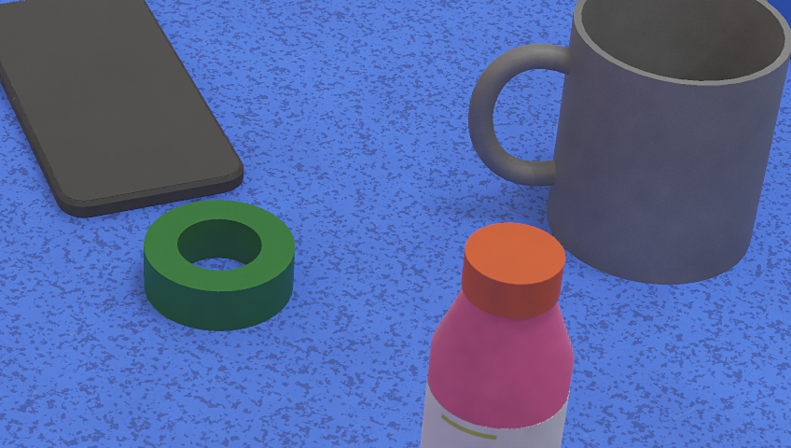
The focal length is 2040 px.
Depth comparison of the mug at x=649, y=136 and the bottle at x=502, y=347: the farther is the mug.
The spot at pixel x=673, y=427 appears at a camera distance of 73 cm.
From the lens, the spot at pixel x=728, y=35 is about 82 cm away.
